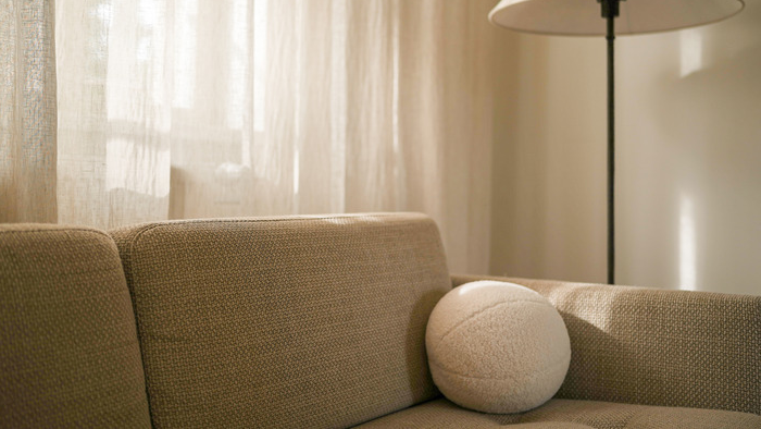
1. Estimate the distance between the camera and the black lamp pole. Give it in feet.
8.2
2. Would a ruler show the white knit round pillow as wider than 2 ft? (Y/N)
N.
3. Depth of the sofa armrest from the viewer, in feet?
6.7
